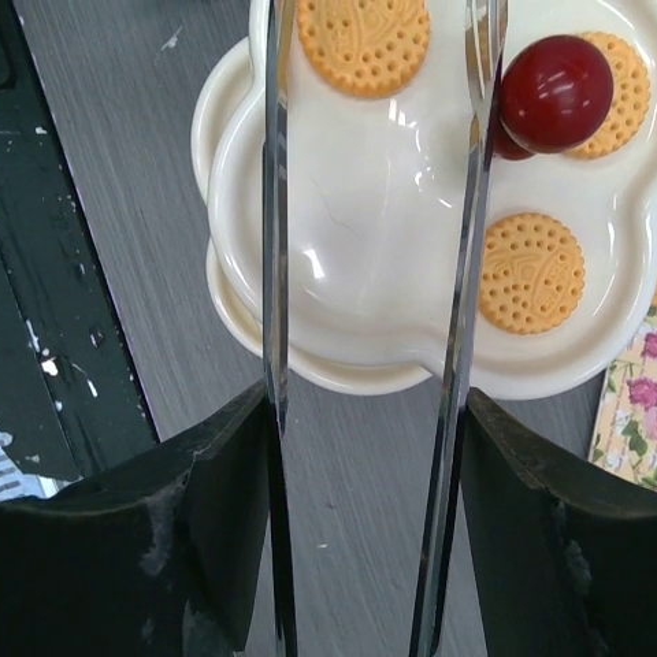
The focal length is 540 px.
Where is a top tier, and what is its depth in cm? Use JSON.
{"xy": [377, 232], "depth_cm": 20.7}
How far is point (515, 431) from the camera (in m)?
0.103
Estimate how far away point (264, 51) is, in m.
0.184
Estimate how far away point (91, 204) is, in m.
0.402
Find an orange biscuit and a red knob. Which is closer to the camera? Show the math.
Orange biscuit: pixel (363, 40), depth ≈ 19.1 cm
Red knob: pixel (557, 95), depth ≈ 13.1 cm
Depths: 13.1 < 19.1
Closer to the camera: red knob
